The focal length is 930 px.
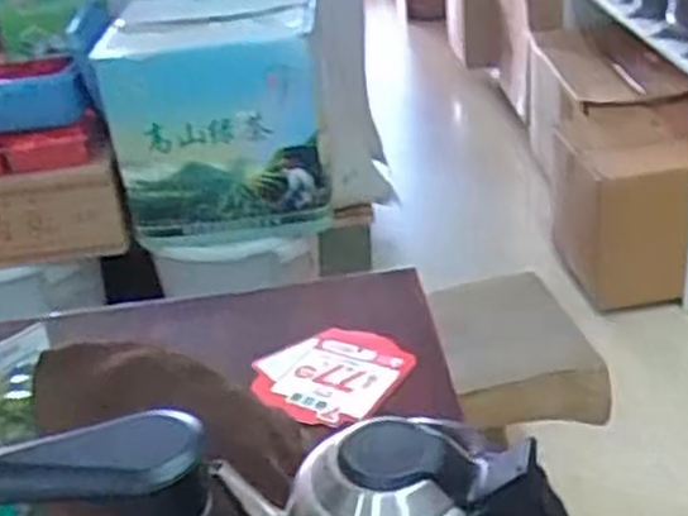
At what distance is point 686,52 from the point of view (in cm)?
219.4

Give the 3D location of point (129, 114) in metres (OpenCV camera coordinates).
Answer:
(-0.395, -0.265, 1.713)

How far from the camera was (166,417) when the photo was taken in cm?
55.7

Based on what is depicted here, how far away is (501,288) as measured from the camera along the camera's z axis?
1661 millimetres

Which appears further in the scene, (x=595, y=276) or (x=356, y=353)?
(x=595, y=276)

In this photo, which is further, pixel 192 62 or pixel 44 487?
pixel 192 62

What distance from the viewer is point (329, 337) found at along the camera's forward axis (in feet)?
3.47

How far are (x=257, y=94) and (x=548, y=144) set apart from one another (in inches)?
44.05

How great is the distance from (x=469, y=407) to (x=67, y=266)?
2.979 ft

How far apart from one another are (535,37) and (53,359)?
95.00 inches

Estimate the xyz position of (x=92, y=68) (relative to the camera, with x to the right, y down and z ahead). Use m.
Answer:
(-0.470, -0.354, 1.738)

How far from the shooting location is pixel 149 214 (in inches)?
72.12

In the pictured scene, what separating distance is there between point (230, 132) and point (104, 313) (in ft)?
2.18

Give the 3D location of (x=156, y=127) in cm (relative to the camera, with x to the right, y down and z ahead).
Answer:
(-34.4, -24.0, 170.4)

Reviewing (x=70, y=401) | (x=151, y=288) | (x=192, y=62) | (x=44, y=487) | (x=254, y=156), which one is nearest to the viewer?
(x=44, y=487)

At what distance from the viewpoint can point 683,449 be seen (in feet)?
6.03

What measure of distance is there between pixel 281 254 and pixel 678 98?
4.024 ft

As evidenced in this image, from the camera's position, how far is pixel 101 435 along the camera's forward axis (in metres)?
0.54

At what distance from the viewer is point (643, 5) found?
2398 millimetres

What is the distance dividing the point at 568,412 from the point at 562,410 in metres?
0.01

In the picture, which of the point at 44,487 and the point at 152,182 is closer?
the point at 44,487

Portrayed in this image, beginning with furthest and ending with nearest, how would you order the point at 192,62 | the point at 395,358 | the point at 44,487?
1. the point at 192,62
2. the point at 395,358
3. the point at 44,487

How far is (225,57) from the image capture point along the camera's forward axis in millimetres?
1587
